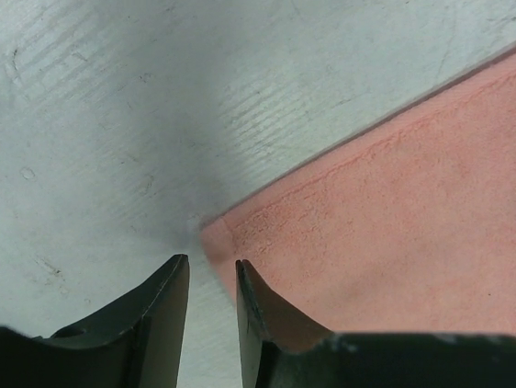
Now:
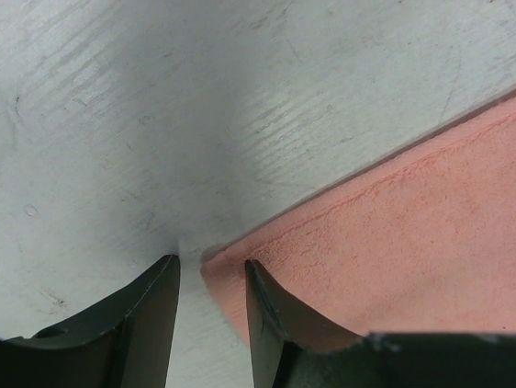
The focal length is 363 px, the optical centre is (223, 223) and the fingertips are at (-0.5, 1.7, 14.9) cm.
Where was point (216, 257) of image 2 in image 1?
[215, 222]
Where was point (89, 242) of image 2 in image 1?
[87, 207]
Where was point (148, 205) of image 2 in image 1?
[147, 168]
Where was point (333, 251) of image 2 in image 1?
[330, 216]
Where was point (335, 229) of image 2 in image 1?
[332, 193]
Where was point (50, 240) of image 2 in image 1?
[47, 205]
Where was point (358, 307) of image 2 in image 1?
[353, 274]
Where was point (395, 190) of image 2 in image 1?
[390, 153]
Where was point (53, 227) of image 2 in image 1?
[51, 191]
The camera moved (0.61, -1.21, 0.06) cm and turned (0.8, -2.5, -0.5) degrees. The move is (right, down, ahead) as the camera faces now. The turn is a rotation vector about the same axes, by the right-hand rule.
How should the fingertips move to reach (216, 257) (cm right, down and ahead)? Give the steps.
Match in image 1: (215, 222)
Lens distortion: small
Corrected for the turn = (215, 222) rotated by (-0.8, 2.5, 0.5) degrees = (231, 227)
Disparity in y = 227 - 257 = -30 px
Pixels from centre = 227 - 223 = 4 px
Depth = (focal length * move down - pixels from centre * move ahead) / disparity = (363 * (-1.21) - 4 * 0.06) / (-30) = (-439.23 - 0.24) / (-30) = -439.47 / (-30) = 14.6 cm
Right of the camera = (x - centre x) * depth / focal length = (216 - 223) * 14.6 / 363 = -0.3 cm
Down from the camera = (y - centre y) * depth / focal length = (257 - 223) * 14.6 / 363 = 1.4 cm
From the fingertips = (right, down, depth) - fingertips = (-0.3, 1.4, 14.6) - (-0.5, 1.7, 14.9) = (0.2, -0.3, -0.3) cm
Between the fingers? yes
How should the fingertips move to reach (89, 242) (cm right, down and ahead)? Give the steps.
Match in image 1: (87, 207)
Lens distortion: small
Corrected for the turn = (87, 207) rotated by (-0.8, 2.5, 0.5) degrees = (105, 211)
Disparity in y = 211 - 242 = -31 px
Pixels from centre = 211 - 223 = -12 px
Depth = (focal length * move down - pixels from centre * move ahead) / disparity = (363 * (-1.21) - (-12) * 0.06) / (-31) = (-439.23 - (-0.72)) / (-31) = -438.51 / (-31) = 14.1 cm
Right of the camera = (x - centre x) * depth / focal length = (89 - 223) * 14.1 / 363 = -5.2 cm
Down from the camera = (y - centre y) * depth / focal length = (242 - 223) * 14.1 / 363 = 0.7 cm
From the fingertips = (right, down, depth) - fingertips = (-5.2, 0.7, 14.1) - (-0.5, 1.7, 14.9) = (-4.7, -1.0, -0.8) cm
Between the fingers? maybe
